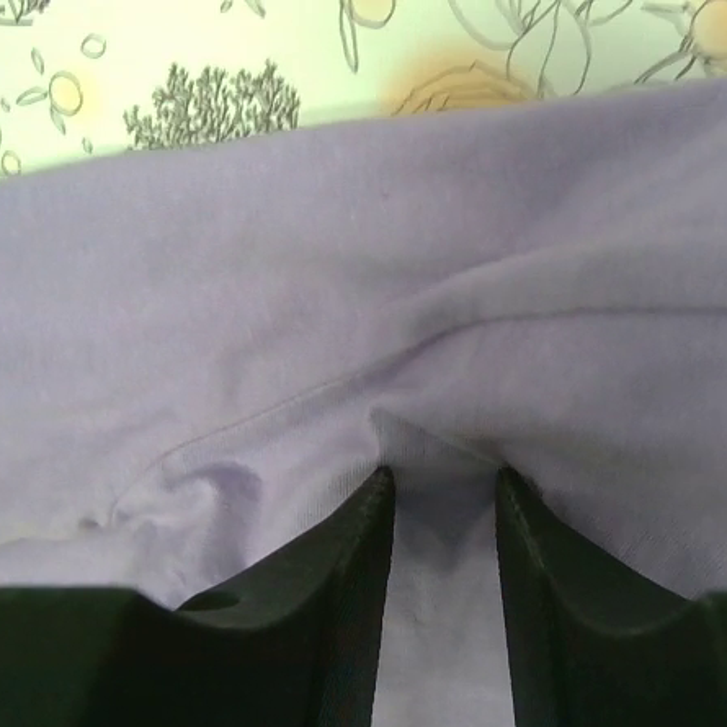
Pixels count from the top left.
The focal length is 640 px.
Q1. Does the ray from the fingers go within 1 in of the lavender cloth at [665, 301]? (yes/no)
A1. No

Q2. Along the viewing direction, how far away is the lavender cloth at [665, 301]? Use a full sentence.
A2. From where the picture was taken, the lavender cloth at [665, 301] is about 5.0 in away.

